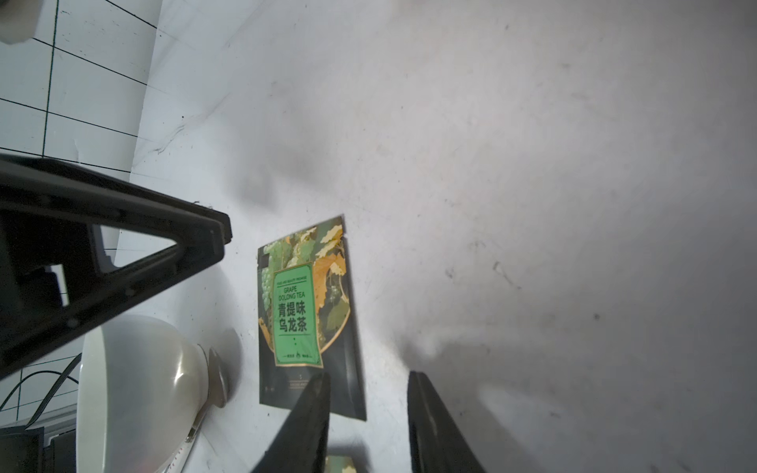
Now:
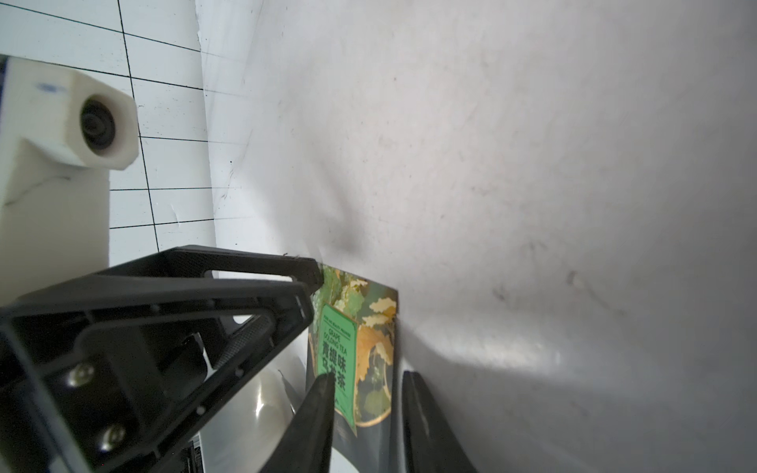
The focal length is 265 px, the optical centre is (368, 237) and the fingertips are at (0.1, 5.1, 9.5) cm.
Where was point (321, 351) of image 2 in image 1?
[277, 316]
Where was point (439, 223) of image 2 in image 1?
[415, 220]
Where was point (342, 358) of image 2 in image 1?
[300, 302]
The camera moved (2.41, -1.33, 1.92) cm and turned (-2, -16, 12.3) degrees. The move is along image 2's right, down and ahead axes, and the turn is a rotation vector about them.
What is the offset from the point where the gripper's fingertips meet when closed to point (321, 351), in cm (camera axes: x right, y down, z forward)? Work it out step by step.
In image 1: (277, 316)
Lens distortion: small
Without the rotation = (277, 316) rotated by (2, 16, -12.3) degrees = (371, 312)
Parallax in x = 371 - 321 = 50 px
Pixels from centre = 371 - 368 = 3 px
Depth = (focal length × move right - pixels from centre × move ahead) / parallax = (265 × 2.41 - 3 × 1.92) / 50 = (638.65 - 5.76) / 50 = 632.89 / 50 = 12.7 cm
Right of the camera ≈ -2.2 cm
Down from the camera ≈ 5.1 cm
From the fingertips = (right, down, depth) - fingertips = (-2.2, 5.1, 12.7) - (0.1, 5.1, 9.5) = (-2.3, 0.0, 3.2) cm
Would closing now pinch that exact spot? no
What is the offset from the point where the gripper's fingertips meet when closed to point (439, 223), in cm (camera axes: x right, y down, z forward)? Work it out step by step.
In image 1: (415, 220)
Lens distortion: small
Without the rotation = (415, 220) rotated by (2, 16, -12.3) degrees = (491, 190)
Parallax in x = 491 - 439 = 52 px
Pixels from centre = 491 - 368 = 123 px
Depth = (focal length × move right - pixels from centre × move ahead) / parallax = (265 × 2.41 - 123 × 1.92) / 52 = (638.65 - 236.16) / 52 = 402.49 / 52 = 7.7 cm
Right of the camera = (x - centre x) × depth / focal length = (439 - 368) × 7.7 / 265 = 2.1 cm
Down from the camera = (y - centre y) × depth / focal length = (223 - 237) × 7.7 / 265 = -0.4 cm
From the fingertips = (right, down, depth) - fingertips = (2.1, -0.4, 7.7) - (0.1, 5.1, 9.5) = (2.0, -5.5, -1.8) cm
Would closing now pinch that exact spot? no
